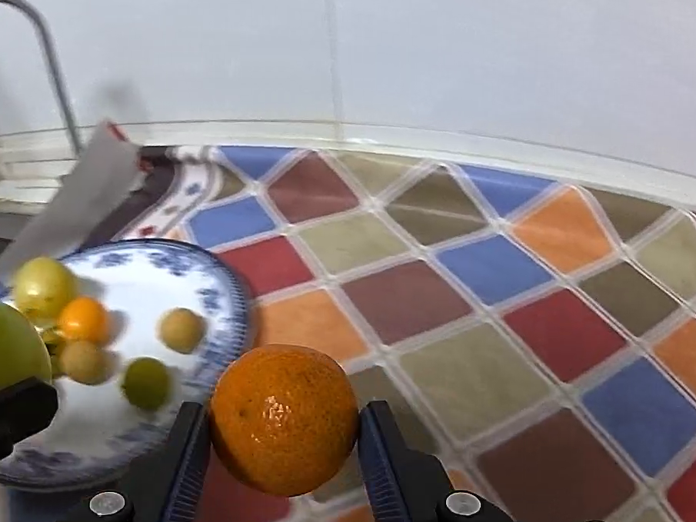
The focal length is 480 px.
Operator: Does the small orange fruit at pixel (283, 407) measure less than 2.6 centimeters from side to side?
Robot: no
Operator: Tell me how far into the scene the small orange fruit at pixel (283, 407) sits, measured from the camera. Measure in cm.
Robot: The small orange fruit at pixel (283, 407) appears at a camera distance of 11.2 centimeters.
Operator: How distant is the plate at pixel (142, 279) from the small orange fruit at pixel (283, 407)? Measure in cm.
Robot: Measured in 3D, the distance from the small orange fruit at pixel (283, 407) to the plate at pixel (142, 279) is 25.1 centimeters.
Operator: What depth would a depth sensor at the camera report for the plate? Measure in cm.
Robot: Relative to the camera, the plate sits at a depth of 33.9 centimeters.
